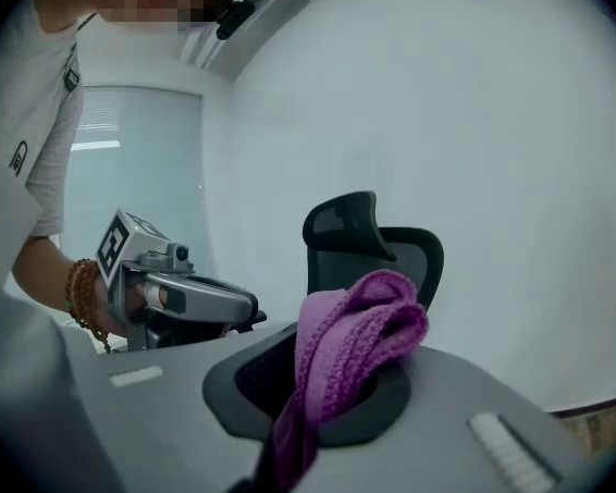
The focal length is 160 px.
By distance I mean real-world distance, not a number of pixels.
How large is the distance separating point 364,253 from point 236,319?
0.41 metres

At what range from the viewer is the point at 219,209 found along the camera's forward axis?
133.6 centimetres

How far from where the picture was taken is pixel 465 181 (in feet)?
1.38

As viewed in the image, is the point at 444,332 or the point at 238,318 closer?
the point at 238,318

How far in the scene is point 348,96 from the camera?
61.2 centimetres

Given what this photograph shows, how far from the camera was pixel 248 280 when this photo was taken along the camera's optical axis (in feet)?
4.89

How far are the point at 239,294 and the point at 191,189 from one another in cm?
147.1

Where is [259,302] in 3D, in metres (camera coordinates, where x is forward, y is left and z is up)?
(1.448, 0.446, -0.510)

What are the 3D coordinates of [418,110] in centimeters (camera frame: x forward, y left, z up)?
(45.1, -43.4, 54.1)

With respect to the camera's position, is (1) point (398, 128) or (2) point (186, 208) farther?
(2) point (186, 208)

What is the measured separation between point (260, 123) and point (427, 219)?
1287mm

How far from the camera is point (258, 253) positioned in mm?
1314

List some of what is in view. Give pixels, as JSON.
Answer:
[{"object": "cloth", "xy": [350, 328]}]

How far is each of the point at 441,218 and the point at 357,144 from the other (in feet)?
1.57

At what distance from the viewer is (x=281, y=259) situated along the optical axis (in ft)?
3.70

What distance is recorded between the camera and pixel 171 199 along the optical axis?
1059mm

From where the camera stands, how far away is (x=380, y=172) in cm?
61.3

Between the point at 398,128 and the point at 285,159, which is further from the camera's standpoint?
the point at 285,159
